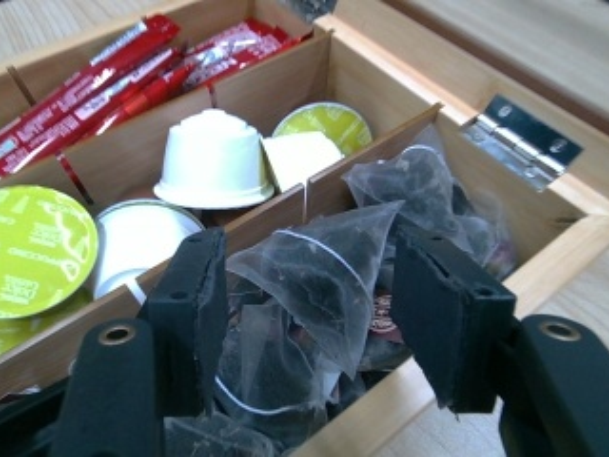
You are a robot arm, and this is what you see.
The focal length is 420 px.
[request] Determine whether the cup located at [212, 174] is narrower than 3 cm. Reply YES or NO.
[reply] NO
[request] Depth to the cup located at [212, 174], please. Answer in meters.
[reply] roughly 0.165 m
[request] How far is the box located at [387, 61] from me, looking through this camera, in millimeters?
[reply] roughly 189 mm
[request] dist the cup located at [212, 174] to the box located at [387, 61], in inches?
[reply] roughly 3.8 in
